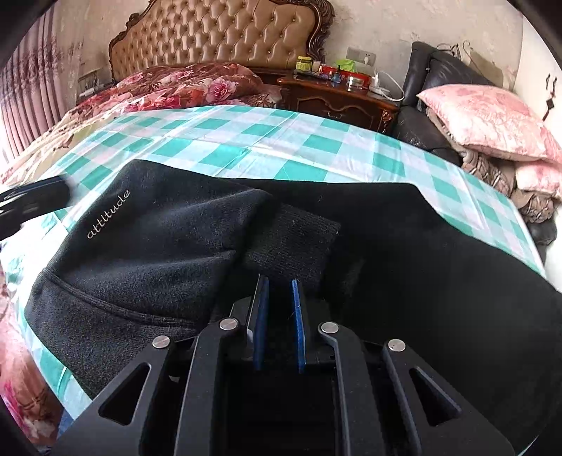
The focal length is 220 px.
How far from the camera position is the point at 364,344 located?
2.79 inches

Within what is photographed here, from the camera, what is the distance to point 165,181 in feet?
0.566

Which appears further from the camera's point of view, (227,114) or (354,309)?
(227,114)

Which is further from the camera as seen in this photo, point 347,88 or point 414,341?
point 347,88

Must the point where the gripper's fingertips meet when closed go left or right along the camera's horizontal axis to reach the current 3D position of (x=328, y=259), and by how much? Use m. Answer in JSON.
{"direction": "right", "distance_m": 0.029}

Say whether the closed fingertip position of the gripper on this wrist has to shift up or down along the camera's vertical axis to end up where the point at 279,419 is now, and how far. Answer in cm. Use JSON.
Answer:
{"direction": "down", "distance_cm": 5.3}

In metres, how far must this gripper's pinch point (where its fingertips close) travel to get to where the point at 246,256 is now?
0.032

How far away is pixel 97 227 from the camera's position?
142mm

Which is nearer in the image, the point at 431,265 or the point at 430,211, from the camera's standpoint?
the point at 431,265

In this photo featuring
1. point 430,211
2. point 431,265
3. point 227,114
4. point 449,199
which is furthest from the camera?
point 227,114

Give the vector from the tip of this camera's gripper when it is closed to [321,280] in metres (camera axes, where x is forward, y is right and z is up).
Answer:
(0.001, 0.023, 0.007)

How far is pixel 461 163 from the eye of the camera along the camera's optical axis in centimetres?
47.8

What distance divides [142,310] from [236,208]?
9.5cm

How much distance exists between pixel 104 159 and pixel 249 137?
0.988 feet

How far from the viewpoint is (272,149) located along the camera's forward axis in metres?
0.305

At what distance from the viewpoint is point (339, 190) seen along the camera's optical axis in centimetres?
19.9

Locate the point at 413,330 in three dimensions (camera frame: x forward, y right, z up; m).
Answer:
(0.125, 0.096, -0.071)

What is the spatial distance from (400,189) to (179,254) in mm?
207

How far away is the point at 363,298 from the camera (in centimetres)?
13.4

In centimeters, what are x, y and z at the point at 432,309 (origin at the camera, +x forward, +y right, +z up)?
(13.5, 12.1, -6.1)

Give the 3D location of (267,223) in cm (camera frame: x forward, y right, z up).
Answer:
(14.6, -1.0, 0.6)

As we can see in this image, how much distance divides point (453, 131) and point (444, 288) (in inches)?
23.78

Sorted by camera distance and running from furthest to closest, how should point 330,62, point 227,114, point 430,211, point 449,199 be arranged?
point 330,62, point 227,114, point 449,199, point 430,211

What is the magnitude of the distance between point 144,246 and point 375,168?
307 mm

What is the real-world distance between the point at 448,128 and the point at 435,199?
502mm

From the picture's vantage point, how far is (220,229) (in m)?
0.144

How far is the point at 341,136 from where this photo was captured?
14.26 inches
